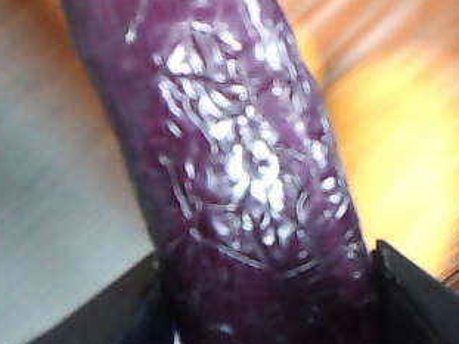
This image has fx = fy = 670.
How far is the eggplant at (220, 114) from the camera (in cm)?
10.6
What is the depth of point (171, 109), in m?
0.10
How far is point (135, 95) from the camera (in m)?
0.10
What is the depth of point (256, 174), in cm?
10.4
